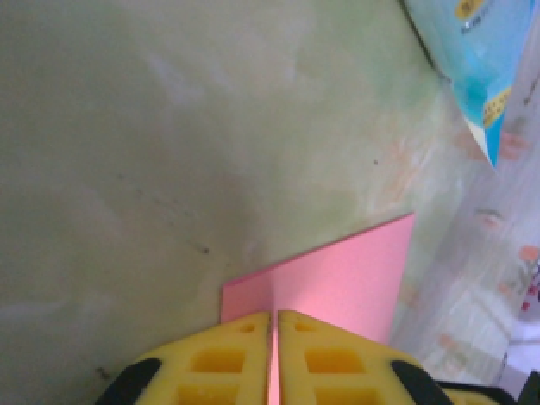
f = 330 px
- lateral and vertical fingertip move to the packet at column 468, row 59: 5.6 cm to the right, then 6.2 cm up
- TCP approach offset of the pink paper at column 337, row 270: 1.7 cm
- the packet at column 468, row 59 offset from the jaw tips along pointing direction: 3.6 cm
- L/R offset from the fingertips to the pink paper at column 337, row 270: 2.1 cm to the right
